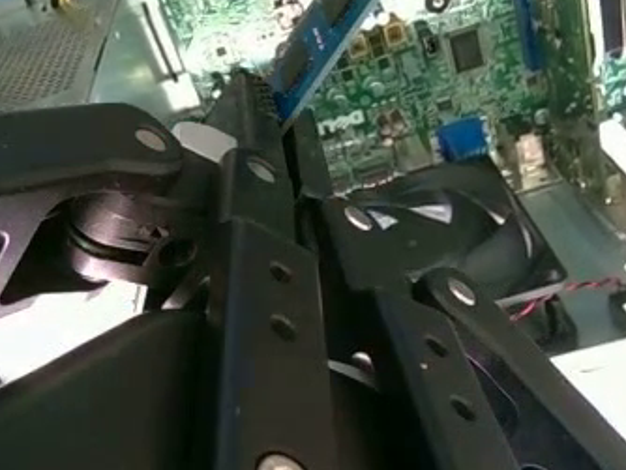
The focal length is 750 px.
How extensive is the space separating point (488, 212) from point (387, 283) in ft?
0.702

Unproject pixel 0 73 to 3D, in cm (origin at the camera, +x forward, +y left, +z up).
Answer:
(26.4, 11.8, 6.1)

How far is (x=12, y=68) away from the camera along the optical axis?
0.266 m

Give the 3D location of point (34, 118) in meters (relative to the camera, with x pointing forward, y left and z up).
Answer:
(0.101, 0.040, 0.016)

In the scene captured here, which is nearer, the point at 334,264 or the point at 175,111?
the point at 334,264

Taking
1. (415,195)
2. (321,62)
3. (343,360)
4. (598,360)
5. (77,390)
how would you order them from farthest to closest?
(415,195) → (598,360) → (321,62) → (343,360) → (77,390)

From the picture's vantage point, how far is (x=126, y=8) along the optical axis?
0.319m

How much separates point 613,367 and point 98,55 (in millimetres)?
210

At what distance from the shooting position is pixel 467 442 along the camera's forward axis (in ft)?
0.283

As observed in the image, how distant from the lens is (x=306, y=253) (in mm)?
106

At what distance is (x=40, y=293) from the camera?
4.11 inches

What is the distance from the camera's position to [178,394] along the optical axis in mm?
80

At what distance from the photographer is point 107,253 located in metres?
0.112

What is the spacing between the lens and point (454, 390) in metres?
0.094

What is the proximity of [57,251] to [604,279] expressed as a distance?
0.231m

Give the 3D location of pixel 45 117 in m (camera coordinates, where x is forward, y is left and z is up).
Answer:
(0.103, 0.039, 0.017)

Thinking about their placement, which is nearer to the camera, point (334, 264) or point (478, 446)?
point (478, 446)

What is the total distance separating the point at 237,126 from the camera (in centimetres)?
14.6

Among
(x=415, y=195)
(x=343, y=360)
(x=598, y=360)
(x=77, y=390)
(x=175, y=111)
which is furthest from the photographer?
(x=175, y=111)

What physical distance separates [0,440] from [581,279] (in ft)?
0.940

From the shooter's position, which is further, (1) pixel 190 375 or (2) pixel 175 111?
(2) pixel 175 111

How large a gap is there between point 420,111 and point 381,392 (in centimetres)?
30.8

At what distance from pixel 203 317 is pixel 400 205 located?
10.27 inches
